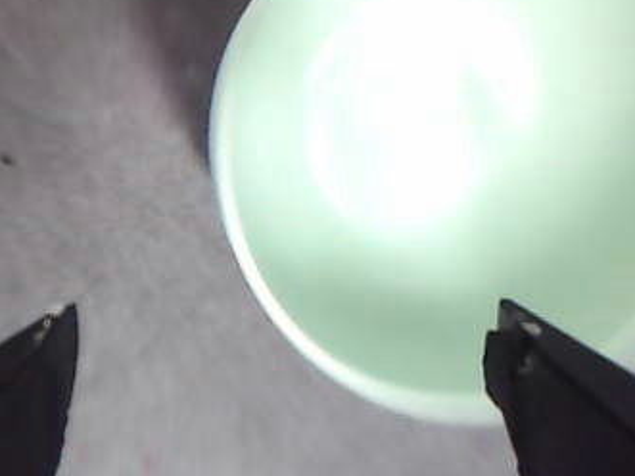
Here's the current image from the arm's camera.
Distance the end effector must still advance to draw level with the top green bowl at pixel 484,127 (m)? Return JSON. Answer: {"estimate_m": 0.163}
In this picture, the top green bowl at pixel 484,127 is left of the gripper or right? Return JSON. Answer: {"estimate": "right"}
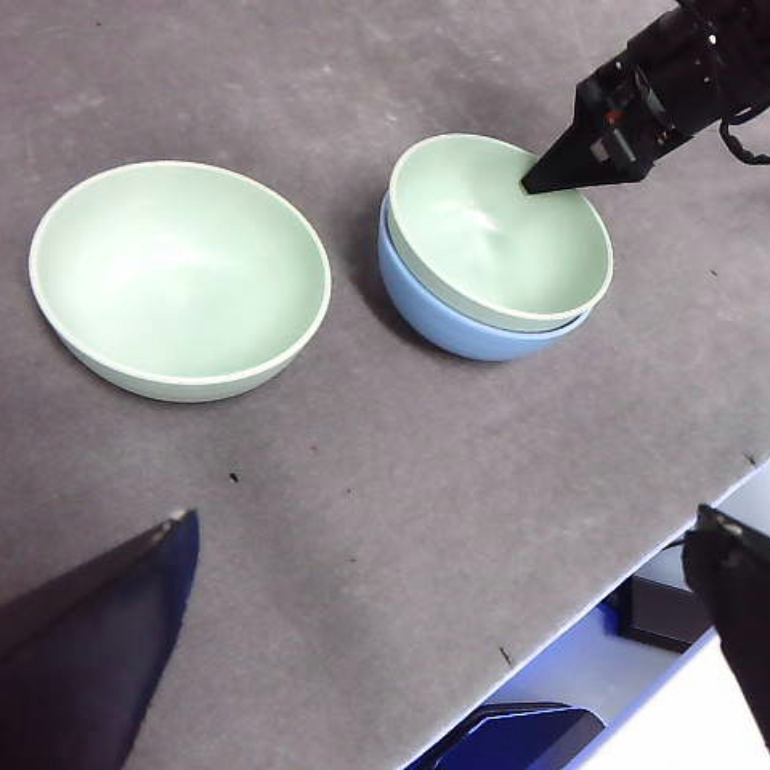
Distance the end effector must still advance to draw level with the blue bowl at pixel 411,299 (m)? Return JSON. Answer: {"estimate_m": 0.273}
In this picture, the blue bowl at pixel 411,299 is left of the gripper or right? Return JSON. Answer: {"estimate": "left"}
